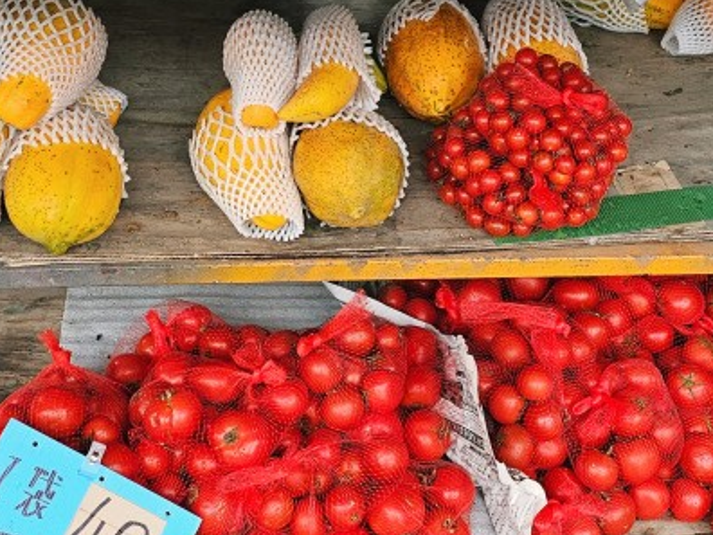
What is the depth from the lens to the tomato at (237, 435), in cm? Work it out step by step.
Edges: (207, 439), (276, 439)
True span across the view ~ 14.8 cm
Apparent span = 276 - 207 = 69 px
Focal length ~ 1200 px
Depth = focal length * true span / apparent span = 1200 * 14.8 / 69 = 257.4 cm
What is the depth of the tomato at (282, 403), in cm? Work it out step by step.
Edges: (253, 403), (312, 403)
True span across the view ~ 12.8 cm
Apparent span = 312 - 253 = 59 px
Depth = focal length * true span / apparent span = 1200 * 12.8 / 59 = 260.3 cm
